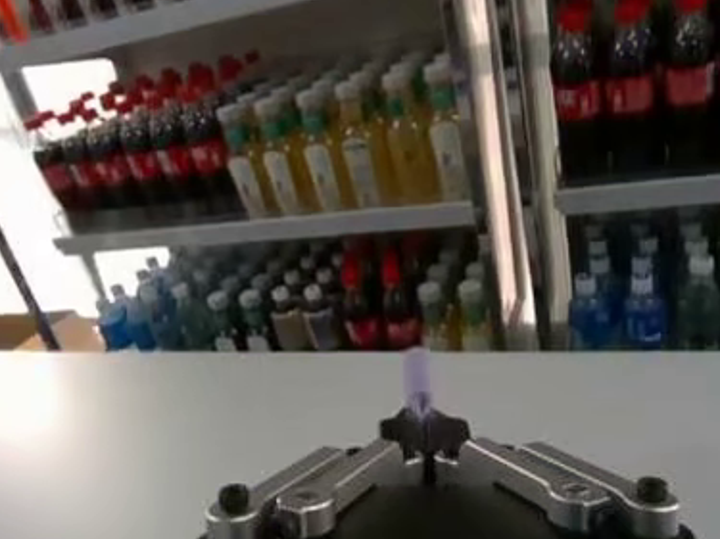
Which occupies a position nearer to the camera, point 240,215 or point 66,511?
point 66,511

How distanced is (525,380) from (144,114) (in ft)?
3.14

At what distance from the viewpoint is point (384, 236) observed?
1.19 meters

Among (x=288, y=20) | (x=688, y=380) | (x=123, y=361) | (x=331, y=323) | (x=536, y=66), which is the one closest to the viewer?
(x=688, y=380)

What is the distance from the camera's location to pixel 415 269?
1.10 meters

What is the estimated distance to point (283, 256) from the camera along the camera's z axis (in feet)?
4.41

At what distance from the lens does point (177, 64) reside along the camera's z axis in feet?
4.65

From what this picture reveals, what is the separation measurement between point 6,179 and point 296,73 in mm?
1463

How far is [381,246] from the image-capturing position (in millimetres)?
1175

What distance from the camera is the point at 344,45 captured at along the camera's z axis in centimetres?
126.3

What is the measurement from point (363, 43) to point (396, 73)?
1.101 ft

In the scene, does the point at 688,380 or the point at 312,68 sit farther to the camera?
the point at 312,68

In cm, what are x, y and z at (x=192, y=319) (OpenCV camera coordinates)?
(-32.6, 9.9, 127.6)

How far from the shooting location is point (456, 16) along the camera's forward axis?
75.1 cm

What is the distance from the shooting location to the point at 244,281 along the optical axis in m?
1.30

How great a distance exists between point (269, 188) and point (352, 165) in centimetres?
16.8

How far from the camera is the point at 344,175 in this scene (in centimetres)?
103.4

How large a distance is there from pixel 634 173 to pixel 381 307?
0.47 metres

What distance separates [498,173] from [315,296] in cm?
45.3

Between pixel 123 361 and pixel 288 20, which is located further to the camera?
pixel 288 20

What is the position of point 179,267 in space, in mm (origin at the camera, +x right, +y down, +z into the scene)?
(-388, -3, 1409)

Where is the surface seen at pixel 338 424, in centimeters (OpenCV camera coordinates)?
(-1.3, 10.0, 40.8)

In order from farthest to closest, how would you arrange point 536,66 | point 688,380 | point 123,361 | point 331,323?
point 331,323, point 536,66, point 123,361, point 688,380
